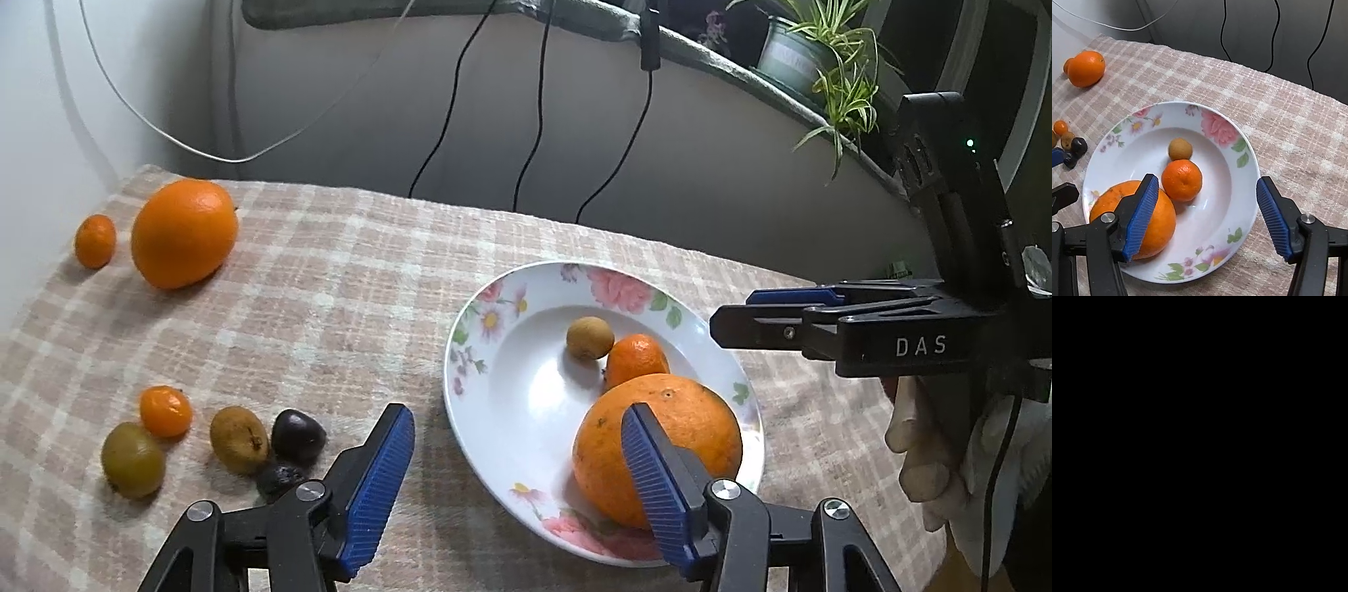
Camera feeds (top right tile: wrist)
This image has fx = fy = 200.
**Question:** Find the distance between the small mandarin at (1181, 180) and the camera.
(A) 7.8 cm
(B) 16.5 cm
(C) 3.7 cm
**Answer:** B

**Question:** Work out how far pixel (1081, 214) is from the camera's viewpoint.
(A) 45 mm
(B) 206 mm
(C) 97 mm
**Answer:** B

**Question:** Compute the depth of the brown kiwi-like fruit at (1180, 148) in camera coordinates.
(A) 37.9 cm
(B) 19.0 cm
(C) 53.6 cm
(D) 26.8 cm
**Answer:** B

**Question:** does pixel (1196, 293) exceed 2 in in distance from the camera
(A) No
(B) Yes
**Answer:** B

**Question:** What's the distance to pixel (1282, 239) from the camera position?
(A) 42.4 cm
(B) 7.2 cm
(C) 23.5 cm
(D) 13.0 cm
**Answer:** B

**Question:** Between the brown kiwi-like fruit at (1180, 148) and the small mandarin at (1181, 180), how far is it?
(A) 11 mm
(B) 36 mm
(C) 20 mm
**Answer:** B

